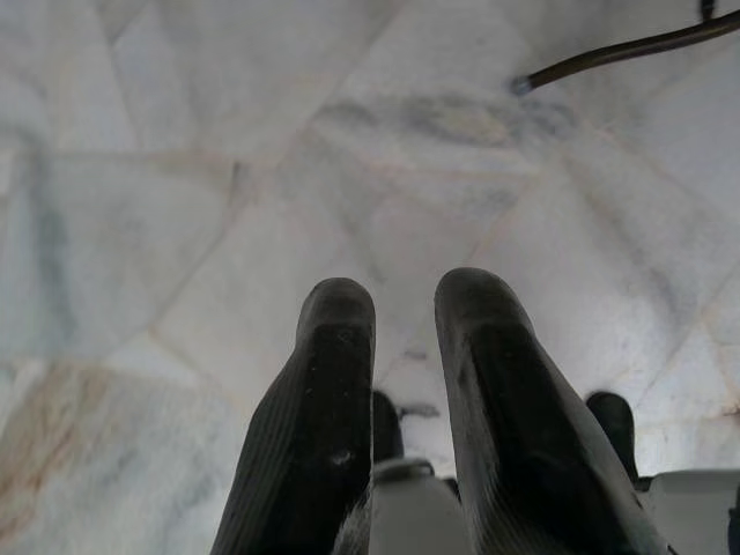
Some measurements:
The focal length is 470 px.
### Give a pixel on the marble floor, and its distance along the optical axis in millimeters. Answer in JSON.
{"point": [174, 174], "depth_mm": 697}

